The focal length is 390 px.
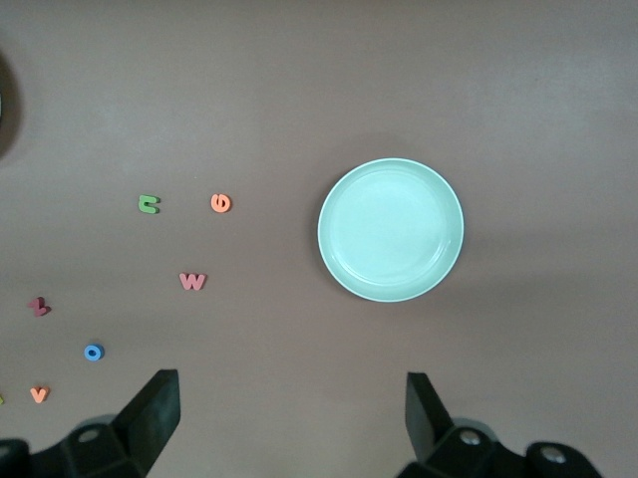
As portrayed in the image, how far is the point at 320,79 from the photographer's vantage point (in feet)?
1.67

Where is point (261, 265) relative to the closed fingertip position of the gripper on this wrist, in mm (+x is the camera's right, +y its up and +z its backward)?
(-75, 24, -393)

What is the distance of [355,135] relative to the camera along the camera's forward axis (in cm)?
52.3

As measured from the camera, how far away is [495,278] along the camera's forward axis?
55.9 centimetres

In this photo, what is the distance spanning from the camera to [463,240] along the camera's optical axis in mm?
549

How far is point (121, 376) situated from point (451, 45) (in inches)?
26.52

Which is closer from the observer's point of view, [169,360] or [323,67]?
[323,67]

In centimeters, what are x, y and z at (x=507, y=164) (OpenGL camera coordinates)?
(25.7, 10.5, -53.0)

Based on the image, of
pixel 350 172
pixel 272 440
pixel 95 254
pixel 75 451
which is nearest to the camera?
pixel 75 451

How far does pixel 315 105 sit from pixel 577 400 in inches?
23.52

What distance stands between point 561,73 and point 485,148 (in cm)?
13.6

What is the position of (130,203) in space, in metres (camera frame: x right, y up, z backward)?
(-0.269, 0.052, -0.540)

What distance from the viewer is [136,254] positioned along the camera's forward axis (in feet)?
1.82

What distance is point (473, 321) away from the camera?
0.57 m

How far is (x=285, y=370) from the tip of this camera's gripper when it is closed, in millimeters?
447

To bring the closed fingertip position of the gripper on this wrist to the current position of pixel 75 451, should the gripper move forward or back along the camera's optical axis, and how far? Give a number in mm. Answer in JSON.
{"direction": "back", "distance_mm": 65}

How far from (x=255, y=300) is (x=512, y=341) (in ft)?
1.28

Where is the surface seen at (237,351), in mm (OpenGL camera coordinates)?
(-126, -167, -580)

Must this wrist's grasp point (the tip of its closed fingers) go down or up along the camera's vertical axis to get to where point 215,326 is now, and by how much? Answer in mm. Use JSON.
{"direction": "down", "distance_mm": 68}

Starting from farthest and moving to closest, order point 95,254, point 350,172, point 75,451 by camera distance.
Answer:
point 95,254 > point 350,172 > point 75,451

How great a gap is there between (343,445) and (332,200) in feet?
1.28

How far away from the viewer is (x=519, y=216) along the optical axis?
0.54 m

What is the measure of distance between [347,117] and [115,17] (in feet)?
1.07

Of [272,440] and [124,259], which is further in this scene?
[272,440]

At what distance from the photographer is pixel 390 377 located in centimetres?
58.8

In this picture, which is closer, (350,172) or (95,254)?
(350,172)

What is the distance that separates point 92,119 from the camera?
0.52 metres
